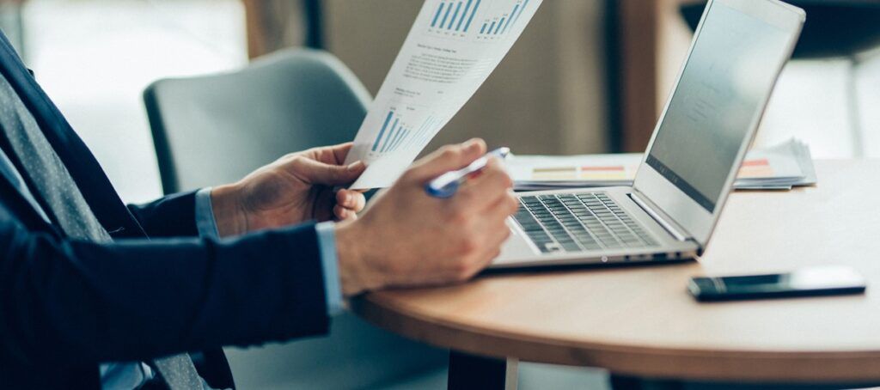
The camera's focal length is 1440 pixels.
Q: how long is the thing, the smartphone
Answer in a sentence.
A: A ruler laid along the smartphone would read about 14.1 cm.
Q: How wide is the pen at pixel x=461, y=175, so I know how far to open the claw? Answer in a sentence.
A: For the pen at pixel x=461, y=175, the width is 1.1 cm.
